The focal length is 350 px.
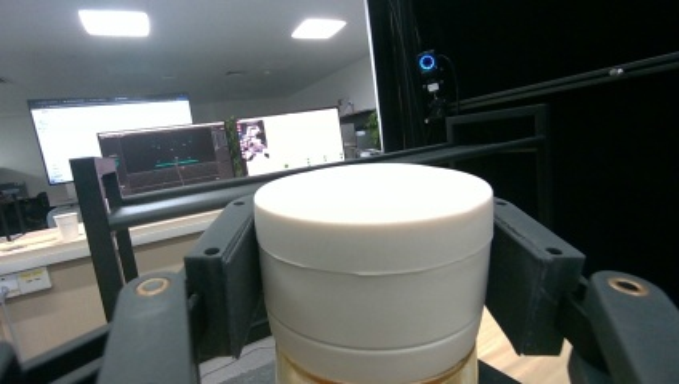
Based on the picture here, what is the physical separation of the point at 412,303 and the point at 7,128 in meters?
5.937

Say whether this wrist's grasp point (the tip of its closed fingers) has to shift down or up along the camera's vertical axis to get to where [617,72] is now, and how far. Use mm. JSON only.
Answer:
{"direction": "up", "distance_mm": 288}

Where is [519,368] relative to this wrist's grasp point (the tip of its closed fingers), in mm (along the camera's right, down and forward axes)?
(188, 186, 265)

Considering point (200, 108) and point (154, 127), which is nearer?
point (154, 127)

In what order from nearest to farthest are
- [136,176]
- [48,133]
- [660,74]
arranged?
[660,74]
[136,176]
[48,133]

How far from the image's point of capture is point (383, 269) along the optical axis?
0.064m

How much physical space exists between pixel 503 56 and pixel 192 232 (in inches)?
44.15

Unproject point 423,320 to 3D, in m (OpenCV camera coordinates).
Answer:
(0.016, 0.025, 0.067)

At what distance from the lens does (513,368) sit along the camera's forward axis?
380 mm

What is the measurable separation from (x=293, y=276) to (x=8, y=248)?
5.184ft

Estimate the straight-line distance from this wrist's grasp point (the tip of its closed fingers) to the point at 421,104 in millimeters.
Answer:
1232

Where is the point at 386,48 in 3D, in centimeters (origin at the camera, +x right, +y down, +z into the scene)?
(17.6, -54.1, 130.5)

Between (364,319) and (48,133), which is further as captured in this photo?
(48,133)

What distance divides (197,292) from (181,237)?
1.131m

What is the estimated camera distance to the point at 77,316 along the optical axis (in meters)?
1.083

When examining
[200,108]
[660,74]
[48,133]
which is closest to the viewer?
[660,74]

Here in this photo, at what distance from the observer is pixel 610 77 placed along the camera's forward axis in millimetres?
819

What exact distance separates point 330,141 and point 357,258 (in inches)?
85.16

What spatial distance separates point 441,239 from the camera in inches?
2.56

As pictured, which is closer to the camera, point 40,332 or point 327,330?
point 327,330

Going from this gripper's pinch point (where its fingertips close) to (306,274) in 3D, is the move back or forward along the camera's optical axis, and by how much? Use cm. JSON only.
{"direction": "back", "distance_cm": 4.5}

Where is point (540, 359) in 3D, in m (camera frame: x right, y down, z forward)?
(0.225, 0.187, 0.387)

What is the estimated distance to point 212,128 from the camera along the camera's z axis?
1.778 metres

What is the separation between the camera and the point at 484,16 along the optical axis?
110.6 centimetres

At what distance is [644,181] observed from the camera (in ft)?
2.625

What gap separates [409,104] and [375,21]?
13.48 inches

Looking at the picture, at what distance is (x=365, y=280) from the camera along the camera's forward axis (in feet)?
0.211
